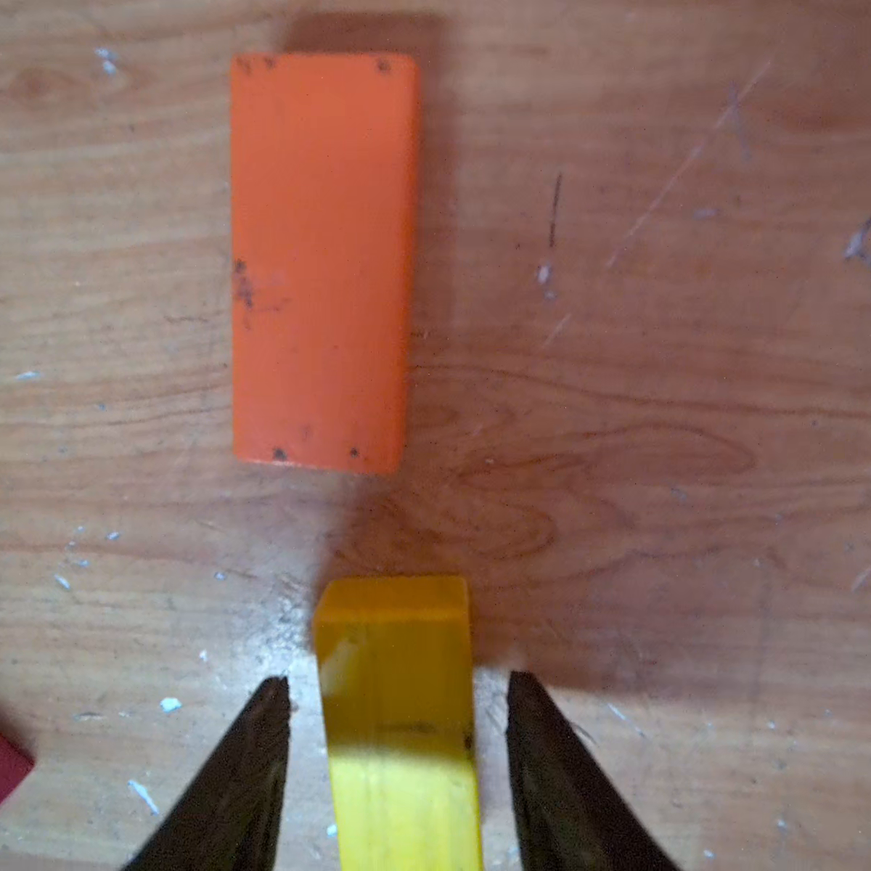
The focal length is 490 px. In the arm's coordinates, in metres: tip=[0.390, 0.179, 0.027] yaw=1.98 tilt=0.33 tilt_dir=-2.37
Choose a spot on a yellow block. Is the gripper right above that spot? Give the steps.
Yellow block: pixel (393, 648)
Spot straight below the gripper: (403, 702)
Error right in the image ≈ -0.001 m
Error up in the image ≈ 0.016 m
Image right, in the arm's axes = (cos(yaw), sin(yaw)) = (cos(1.98), sin(1.98)) = (-0.398, 0.917)
Image up, in the arm's axes = (-sin(yaw), cos(yaw)) = (-0.917, -0.398)
Move = error right × image right + error up × image up = -0.001 × (-0.398, 0.917) + 0.016 × (-0.917, -0.398) = (-0.014, -0.007) m
Goal = tip + move = (0.390, 0.179) + (-0.014, -0.007) = (0.376, 0.172) m
Length of the move = √((-0.014)² + (-0.007)²) = 0.016 m
Lined up (within 0.02 m)? 0.016 < 0.02, so yes
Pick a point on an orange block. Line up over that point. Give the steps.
Orange block: pixel (325, 113)
Spot straight below the gripper: (403, 702)
Error right in the image ≈ -0.012 m
Error up in the image ≈ 0.098 m
Image right, in the arm's axes = (cos(yaw), sin(yaw)) = (cos(1.98), sin(1.98)) = (-0.398, 0.917)
Image up, in the arm's axes = (-sin(yaw), cos(yaw)) = (-0.917, -0.398)
Move = error right × image right + error up × image up = -0.012 × (-0.398, 0.917) + 0.098 × (-0.917, -0.398) = (-0.085, -0.050) m
Goal = tip + move = (0.390, 0.179) + (-0.085, -0.050) = (0.305, 0.129) m
Length of the move = √((-0.085)² + (-0.050)²) = 0.099 m
Lined up before the move (within 0.02 m)? 0.099 ≥ 0.02, so no
